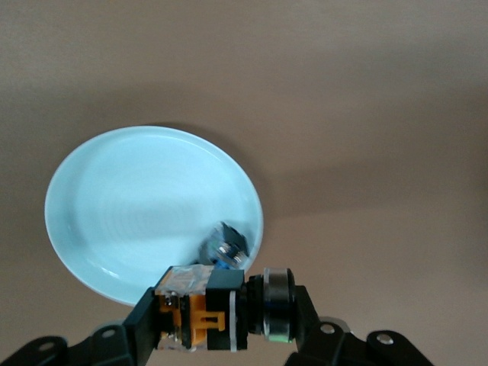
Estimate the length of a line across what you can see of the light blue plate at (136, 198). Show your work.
Real span: about 18.1 cm
Edges: (50, 240), (249, 178)
Span in pixels = sqrt((249 - 50)^2 + (240 - 178)^2) = 208 px
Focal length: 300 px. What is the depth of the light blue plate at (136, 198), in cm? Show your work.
Distance = focal length * real span / span in pixels = 300 * 18.1 / 208 = 26.1 cm
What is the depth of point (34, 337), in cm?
32.2
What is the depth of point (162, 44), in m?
0.222
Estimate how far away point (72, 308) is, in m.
0.312
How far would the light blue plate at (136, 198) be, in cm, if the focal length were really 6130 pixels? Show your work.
Distance = focal length * real span / span in pixels = 6130 * 18.1 / 208 = 533.4 cm
